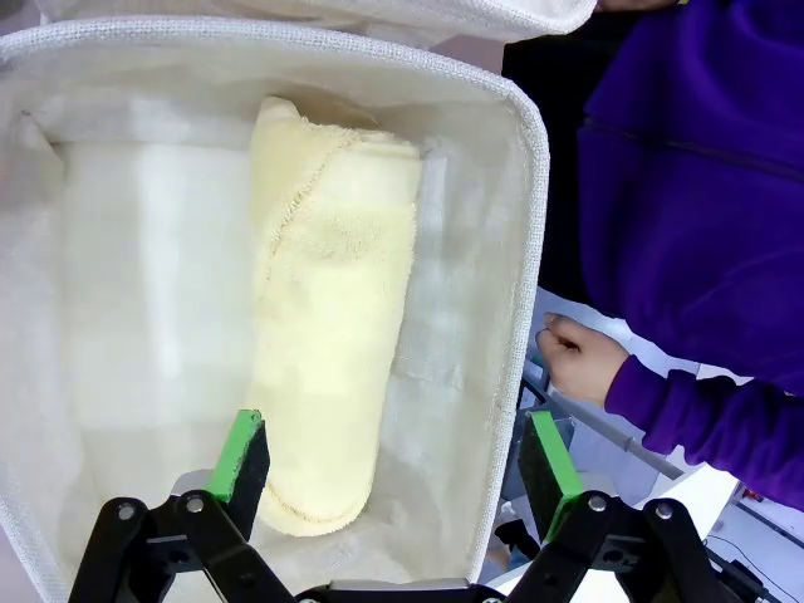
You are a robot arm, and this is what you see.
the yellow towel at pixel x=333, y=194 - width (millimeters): 68
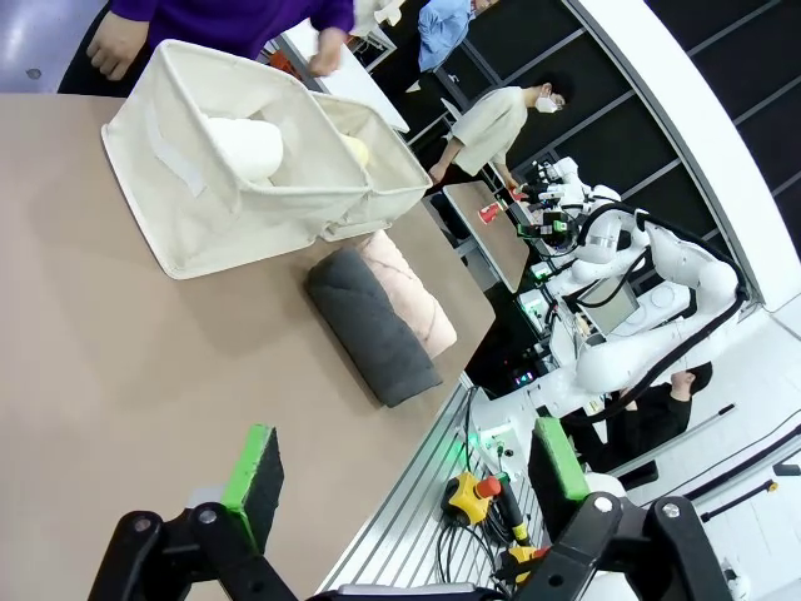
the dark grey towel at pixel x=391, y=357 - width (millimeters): 75
